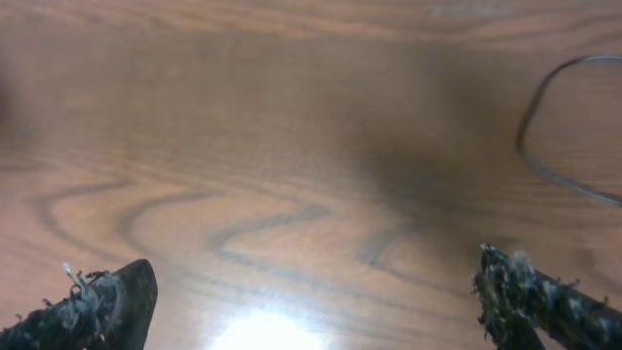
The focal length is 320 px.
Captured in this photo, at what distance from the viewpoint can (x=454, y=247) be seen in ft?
0.892

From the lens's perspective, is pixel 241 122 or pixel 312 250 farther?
pixel 241 122

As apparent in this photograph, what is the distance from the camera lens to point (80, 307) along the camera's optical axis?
0.230 feet

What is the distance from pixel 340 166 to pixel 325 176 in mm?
17

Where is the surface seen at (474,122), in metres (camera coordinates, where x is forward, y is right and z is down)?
(0.297, 0.151, -0.049)

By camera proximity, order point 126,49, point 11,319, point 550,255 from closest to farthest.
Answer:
point 550,255 → point 11,319 → point 126,49

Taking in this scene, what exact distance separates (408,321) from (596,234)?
0.560 feet

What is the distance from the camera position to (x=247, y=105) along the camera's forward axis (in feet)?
1.062

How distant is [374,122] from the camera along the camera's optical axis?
30.6 cm

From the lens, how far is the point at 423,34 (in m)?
0.325

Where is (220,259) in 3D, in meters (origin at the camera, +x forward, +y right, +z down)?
(0.288, -0.082, 0.076)

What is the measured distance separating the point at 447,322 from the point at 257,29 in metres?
0.336

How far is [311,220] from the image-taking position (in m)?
0.289

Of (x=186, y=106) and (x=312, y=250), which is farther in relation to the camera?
(x=186, y=106)

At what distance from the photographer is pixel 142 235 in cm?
30.1

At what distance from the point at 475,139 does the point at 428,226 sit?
0.092m

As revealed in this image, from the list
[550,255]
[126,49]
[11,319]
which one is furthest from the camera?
[126,49]

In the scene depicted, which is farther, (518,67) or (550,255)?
(518,67)

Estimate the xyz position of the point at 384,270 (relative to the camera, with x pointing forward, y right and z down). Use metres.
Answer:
(0.273, 0.062, 0.081)

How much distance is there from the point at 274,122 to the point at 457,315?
0.233 metres

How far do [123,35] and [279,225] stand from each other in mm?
287

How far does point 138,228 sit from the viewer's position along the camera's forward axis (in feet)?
0.993

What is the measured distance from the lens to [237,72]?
33.4 centimetres
